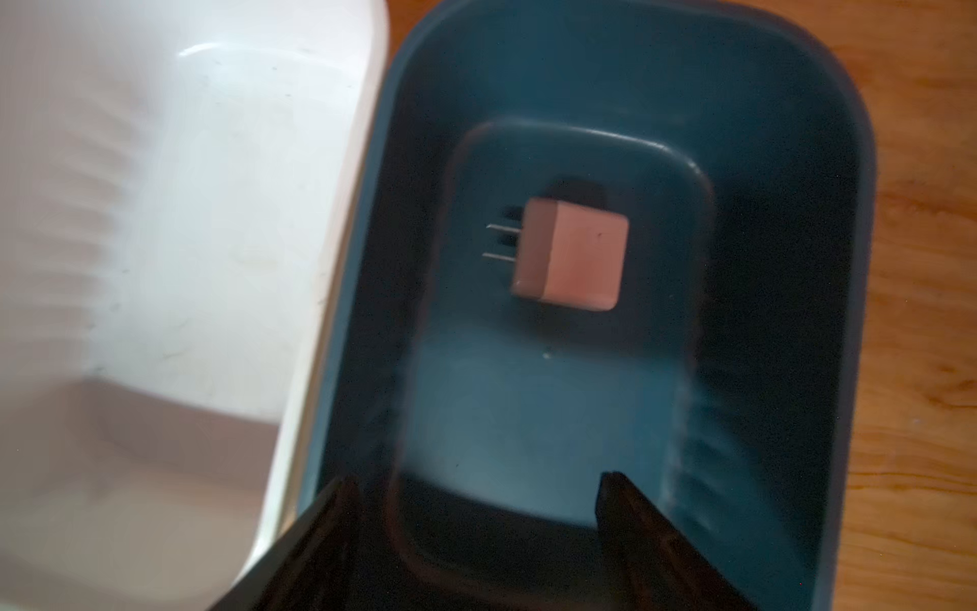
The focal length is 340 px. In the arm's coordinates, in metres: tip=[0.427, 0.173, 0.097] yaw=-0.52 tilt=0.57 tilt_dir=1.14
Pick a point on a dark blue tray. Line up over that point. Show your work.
Dark blue tray: pixel (528, 423)
Where the gripper would land: (488, 424)
Gap right in the picture ≈ 0.020 m
Gap up in the picture ≈ 0.000 m
Picture right, in the arm's axes = (cos(yaw), sin(yaw)) = (cos(-0.52), sin(-0.52)) = (0.868, -0.497)
Picture up, in the arm's axes = (-sin(yaw), cos(yaw)) = (0.497, 0.868)
Move = gap right · picture right + gap up · picture up = 0.020 · (0.868, -0.497) + 0.000 · (0.497, 0.868) = (0.017, -0.010) m
New position = tip + move = (0.427, 0.173) + (0.017, -0.010) = (0.444, 0.163) m
Length of the move = √(0.017² + (-0.010)²) = 0.01972 m
Lined up before the move (within 0.02 m)? 0.01972 < 0.02, so yes
